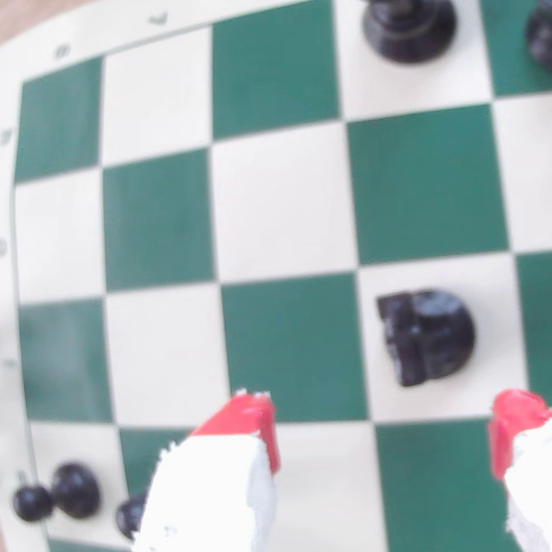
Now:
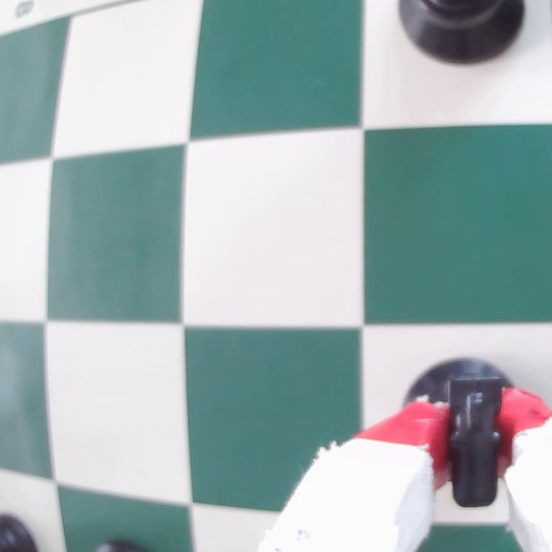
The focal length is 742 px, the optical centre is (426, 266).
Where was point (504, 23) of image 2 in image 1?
[442, 31]
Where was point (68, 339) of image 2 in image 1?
[125, 306]
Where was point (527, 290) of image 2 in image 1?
[478, 229]
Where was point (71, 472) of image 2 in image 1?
[130, 415]
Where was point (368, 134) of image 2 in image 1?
[349, 125]
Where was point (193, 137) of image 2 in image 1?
[215, 140]
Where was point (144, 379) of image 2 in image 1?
[189, 331]
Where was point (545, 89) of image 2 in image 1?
[479, 77]
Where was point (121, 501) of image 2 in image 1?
[172, 435]
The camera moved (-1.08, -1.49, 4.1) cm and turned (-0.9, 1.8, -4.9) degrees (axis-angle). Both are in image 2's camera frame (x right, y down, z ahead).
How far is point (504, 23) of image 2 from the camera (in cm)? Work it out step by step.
Match in image 1: (442, 31)
Lens distortion: too large to triangulate
Estimated depth: about 13.1 cm
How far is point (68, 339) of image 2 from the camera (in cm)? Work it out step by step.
Match in image 1: (125, 306)
Lens distortion: too large to triangulate
Estimated depth: about 14.3 cm
